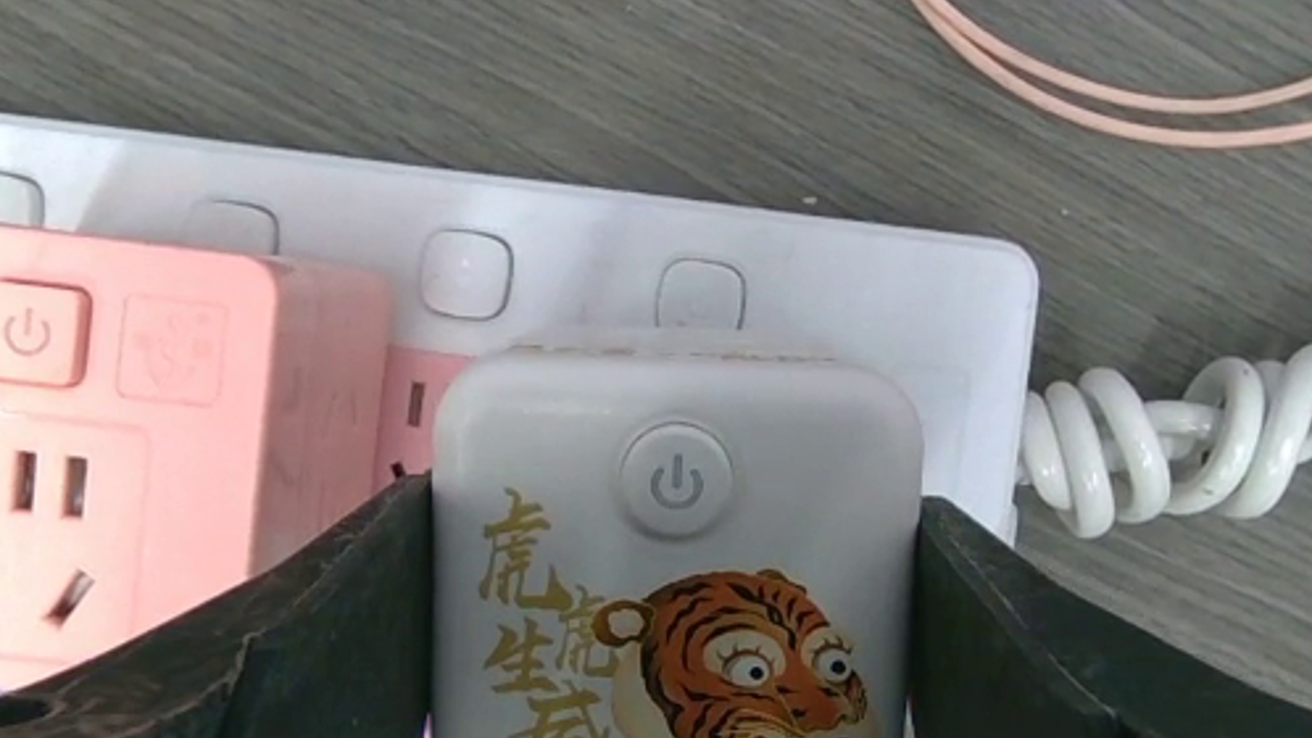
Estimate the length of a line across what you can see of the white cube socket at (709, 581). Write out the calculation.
True span ~ 5.5 cm
Endpoints: (436, 579), (911, 584)
Apparent span = sqrt((911 - 436)**2 + (584 - 579)**2) = 475 px
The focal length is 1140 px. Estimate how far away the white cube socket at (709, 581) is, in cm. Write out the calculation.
Distance = focal length * true span / apparent span = 1140 * 5.5 / 475 = 13.2 cm
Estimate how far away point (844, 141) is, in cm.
23.4
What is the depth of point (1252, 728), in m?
0.073
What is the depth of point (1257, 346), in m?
0.237
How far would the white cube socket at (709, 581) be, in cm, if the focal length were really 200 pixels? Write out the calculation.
Distance = focal length * true span / apparent span = 200 * 5.5 / 475 = 2.3 cm
